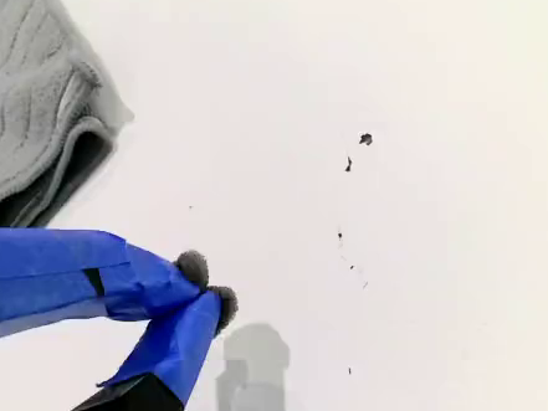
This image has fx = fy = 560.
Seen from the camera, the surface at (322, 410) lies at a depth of 141 millimeters.
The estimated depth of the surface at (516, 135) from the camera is 139 millimeters.
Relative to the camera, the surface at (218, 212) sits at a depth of 180 millimeters.
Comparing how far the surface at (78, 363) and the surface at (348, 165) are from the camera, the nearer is the surface at (348, 165).
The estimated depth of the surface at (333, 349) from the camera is 145 millimeters.
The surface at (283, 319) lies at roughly 155 millimeters from the camera.
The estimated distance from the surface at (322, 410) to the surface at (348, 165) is 67 millimeters.
